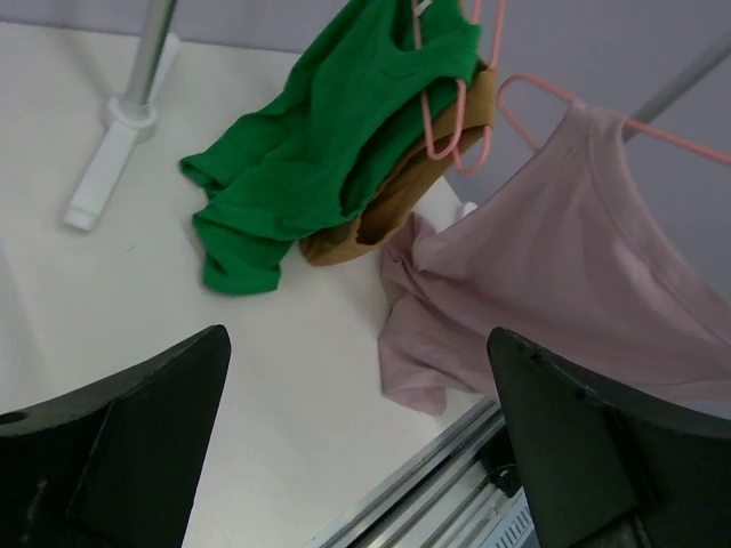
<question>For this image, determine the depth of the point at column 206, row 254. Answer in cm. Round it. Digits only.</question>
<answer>51</answer>
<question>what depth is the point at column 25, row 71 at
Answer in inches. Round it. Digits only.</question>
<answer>21</answer>
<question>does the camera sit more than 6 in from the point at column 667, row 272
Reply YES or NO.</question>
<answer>YES</answer>
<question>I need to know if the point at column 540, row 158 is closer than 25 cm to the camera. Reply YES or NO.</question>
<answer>NO</answer>
